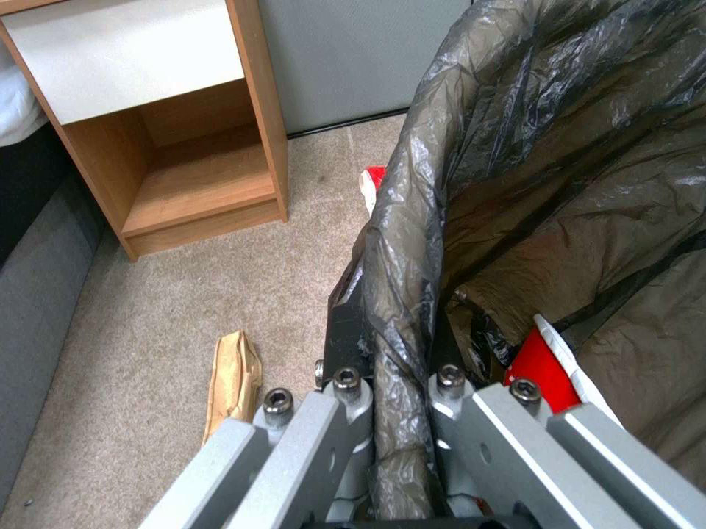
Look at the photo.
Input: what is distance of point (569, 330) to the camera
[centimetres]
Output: 21.2 cm from the camera.
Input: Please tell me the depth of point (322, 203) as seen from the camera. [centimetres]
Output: About 88.5 cm.
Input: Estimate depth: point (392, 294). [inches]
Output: Somewhere near 4.1 in.
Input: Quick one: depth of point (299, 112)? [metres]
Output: 1.048 m.
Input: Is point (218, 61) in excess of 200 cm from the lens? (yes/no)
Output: No
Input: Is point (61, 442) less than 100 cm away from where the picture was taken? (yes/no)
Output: Yes
